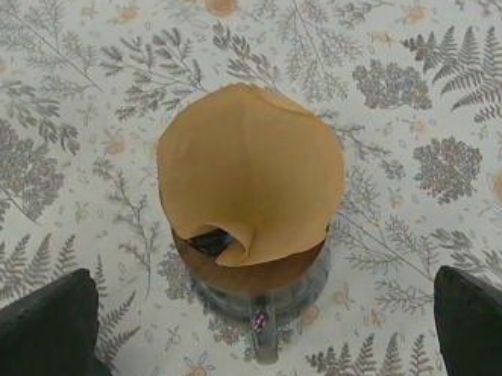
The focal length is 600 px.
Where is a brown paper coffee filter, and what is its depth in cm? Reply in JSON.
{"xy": [249, 162], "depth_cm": 34.9}
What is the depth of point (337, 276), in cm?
46.7
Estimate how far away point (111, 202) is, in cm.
49.5
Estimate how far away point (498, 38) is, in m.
0.55
